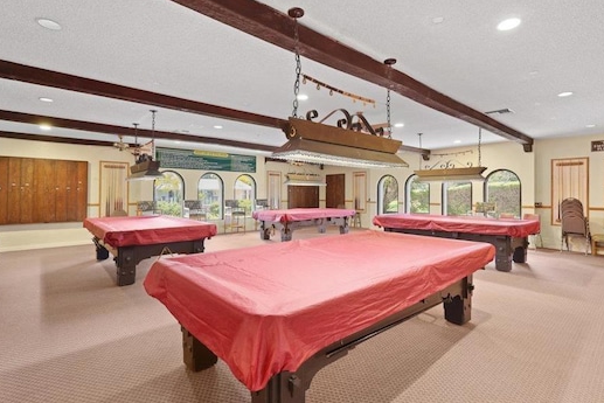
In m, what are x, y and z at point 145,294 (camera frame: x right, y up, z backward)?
(-2.05, -1.22, -4.35)

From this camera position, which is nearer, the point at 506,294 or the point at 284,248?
the point at 284,248

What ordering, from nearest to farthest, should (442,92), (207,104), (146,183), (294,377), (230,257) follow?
(294,377) → (230,257) → (442,92) → (207,104) → (146,183)

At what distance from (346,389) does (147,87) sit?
4.13 metres

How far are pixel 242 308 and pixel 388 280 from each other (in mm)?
965

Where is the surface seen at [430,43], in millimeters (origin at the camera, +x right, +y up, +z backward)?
(1157, 1421, -2814)

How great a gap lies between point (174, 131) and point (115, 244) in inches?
142

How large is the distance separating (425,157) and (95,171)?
9.46 metres

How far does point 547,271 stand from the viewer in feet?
17.9

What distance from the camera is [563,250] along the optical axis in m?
7.41

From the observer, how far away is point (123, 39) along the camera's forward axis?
9.39 ft

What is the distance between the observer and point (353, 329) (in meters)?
1.83

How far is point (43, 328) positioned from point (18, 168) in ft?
20.4

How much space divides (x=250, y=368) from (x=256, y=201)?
9887 mm

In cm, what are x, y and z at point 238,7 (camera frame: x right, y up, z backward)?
(-42, 130, -212)

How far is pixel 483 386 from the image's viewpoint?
7.67 ft

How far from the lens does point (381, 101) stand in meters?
4.62

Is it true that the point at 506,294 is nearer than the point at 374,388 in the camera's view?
No

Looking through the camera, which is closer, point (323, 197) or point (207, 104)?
point (207, 104)

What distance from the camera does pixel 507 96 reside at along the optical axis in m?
4.35

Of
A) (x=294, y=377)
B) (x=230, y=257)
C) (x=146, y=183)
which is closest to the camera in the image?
(x=294, y=377)

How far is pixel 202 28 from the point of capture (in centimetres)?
266

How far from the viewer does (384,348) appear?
115 inches
